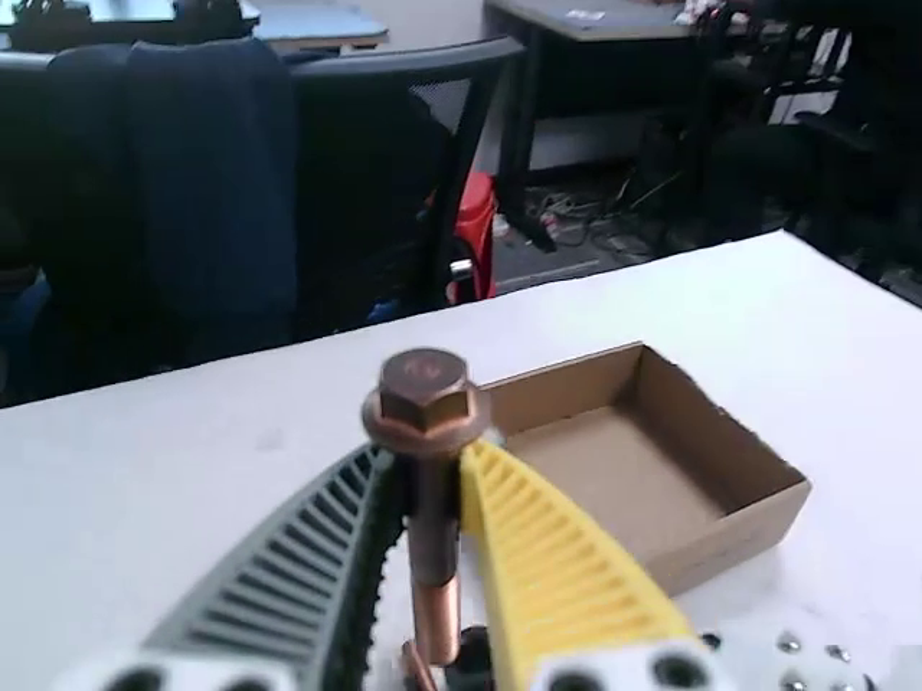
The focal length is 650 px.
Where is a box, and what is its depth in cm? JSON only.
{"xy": [615, 425], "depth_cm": 48.2}
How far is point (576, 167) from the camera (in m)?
2.500
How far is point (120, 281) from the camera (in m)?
0.539
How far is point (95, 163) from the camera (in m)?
0.468
